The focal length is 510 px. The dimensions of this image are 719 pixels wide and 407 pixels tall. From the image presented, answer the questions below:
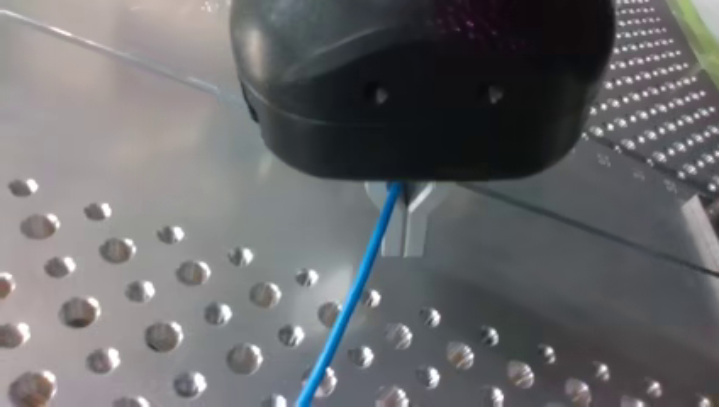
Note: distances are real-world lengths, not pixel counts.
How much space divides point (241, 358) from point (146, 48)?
0.13 metres

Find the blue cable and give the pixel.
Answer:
(356, 287)

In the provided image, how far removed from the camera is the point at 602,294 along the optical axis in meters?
0.19

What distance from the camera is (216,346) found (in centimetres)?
13.0

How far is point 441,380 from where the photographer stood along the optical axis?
145 millimetres

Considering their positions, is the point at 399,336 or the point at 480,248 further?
the point at 480,248

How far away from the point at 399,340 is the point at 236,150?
0.08 meters

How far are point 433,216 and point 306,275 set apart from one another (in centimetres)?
5.9

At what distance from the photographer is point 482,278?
17.7 cm

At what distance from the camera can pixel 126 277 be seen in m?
0.13

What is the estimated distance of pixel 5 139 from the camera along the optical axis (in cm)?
14.8

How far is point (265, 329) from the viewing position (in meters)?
0.14

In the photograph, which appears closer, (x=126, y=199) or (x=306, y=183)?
(x=126, y=199)

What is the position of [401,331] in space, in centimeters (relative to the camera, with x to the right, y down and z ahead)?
(1.0, 3.3, 15.1)

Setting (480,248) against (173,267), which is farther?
(480,248)

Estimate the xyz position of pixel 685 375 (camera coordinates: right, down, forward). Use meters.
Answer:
(0.112, 0.055, 0.180)

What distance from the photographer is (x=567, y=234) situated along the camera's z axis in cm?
20.9
